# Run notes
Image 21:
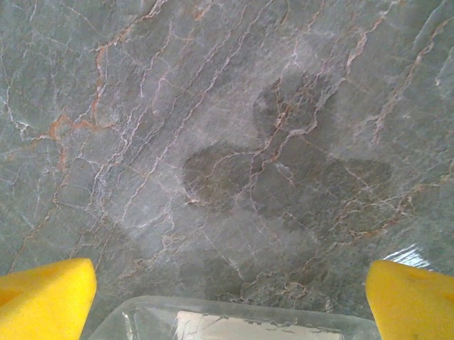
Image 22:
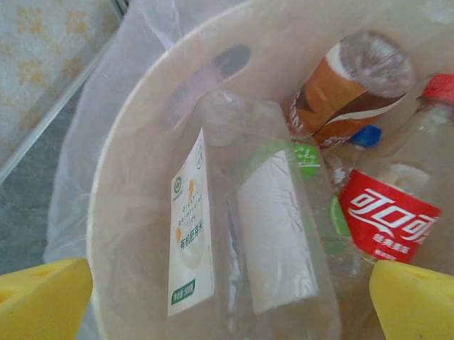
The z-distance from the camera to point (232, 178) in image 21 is 5 inches.
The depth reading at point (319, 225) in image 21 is 5 inches.
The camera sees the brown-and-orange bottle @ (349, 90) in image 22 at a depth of 7 inches.
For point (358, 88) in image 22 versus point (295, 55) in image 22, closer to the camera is point (358, 88) in image 22.
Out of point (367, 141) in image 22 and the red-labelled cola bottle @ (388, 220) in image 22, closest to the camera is the red-labelled cola bottle @ (388, 220) in image 22.
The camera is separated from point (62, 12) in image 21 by 5 inches.
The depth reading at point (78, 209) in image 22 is 5 inches.
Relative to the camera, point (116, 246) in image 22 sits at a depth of 6 inches.
